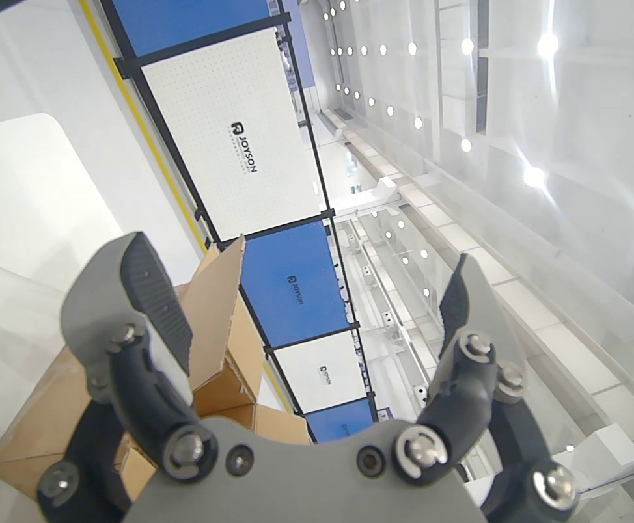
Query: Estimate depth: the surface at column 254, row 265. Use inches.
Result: 116.8
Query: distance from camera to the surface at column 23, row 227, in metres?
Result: 0.371
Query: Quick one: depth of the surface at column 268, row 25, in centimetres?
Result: 188.4
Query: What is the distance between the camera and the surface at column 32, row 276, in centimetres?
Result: 37.1
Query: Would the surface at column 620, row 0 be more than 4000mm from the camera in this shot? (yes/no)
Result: yes
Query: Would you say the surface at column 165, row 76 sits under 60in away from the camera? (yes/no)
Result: no
